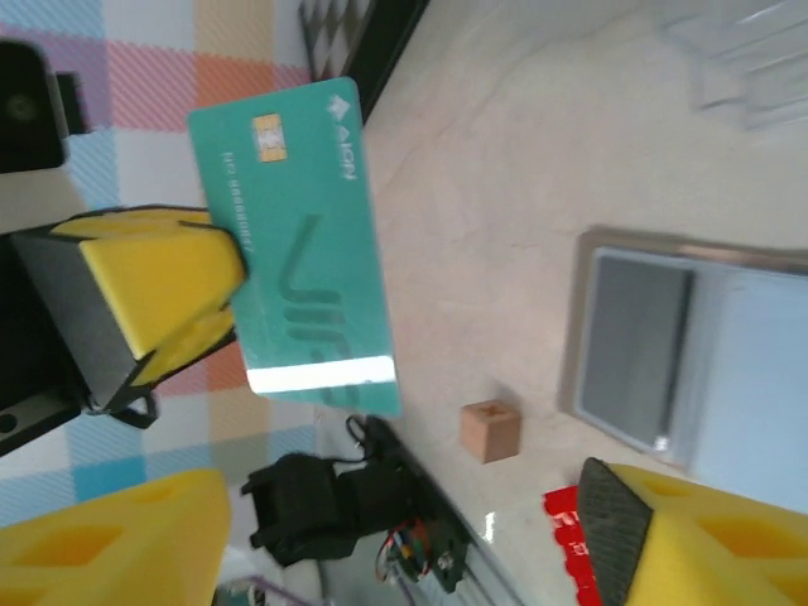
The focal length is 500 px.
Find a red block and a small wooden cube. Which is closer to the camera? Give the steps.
Red block: at (567, 537), depth ~ 27.2 cm
Small wooden cube: at (491, 431), depth ~ 32.5 cm
Depths: 27.2 < 32.5
Answer: red block
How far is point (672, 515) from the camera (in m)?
0.07
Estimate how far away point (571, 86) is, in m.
0.28
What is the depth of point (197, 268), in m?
0.14
